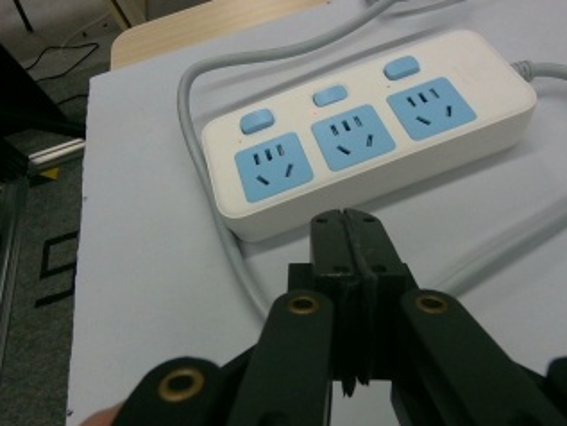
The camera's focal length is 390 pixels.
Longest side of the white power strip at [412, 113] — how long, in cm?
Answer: 16.4 centimetres
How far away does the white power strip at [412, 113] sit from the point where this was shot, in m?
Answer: 0.194 metres
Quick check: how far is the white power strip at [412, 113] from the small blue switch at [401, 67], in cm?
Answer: 3.3 centimetres
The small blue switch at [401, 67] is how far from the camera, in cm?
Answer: 20.9 centimetres
